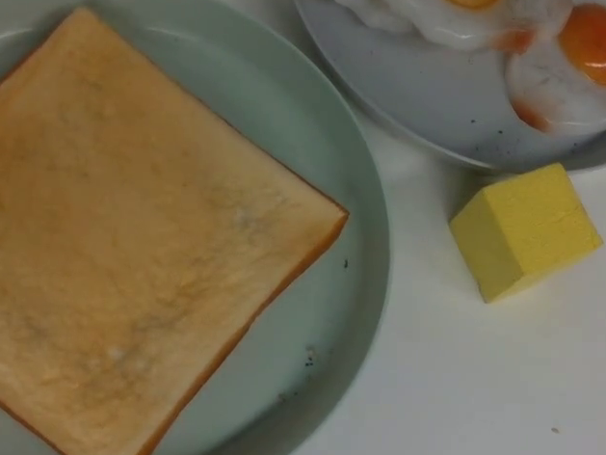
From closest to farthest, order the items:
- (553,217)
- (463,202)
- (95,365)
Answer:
1. (95,365)
2. (553,217)
3. (463,202)

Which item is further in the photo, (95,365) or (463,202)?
(463,202)

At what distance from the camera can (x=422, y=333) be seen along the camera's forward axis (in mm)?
313

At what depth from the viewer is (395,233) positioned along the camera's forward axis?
32.5 centimetres

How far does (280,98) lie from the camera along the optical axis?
327mm

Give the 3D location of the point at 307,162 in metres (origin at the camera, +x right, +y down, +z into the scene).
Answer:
(0.002, -0.024, 0.323)

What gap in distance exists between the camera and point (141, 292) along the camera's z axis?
0.280 metres

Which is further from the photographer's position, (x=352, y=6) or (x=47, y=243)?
(x=352, y=6)

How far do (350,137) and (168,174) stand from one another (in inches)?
2.60

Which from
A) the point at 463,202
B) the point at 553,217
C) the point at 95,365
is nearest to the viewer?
the point at 95,365

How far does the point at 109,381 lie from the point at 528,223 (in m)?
0.147

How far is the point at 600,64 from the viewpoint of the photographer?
358 millimetres

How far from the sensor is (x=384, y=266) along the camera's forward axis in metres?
0.298

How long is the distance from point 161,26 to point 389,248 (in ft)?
0.386

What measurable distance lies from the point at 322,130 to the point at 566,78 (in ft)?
0.357

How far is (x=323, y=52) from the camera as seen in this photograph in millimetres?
322

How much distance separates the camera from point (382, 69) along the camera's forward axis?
344 millimetres

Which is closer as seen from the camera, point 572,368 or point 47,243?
point 47,243

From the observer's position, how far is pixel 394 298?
31.5cm

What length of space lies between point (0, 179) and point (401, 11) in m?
0.159

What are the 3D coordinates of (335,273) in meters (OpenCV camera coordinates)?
(0.012, 0.016, 0.311)

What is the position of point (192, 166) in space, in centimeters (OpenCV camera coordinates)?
(-3.7, -2.1, 29.8)

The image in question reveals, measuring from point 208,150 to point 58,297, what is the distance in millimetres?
69
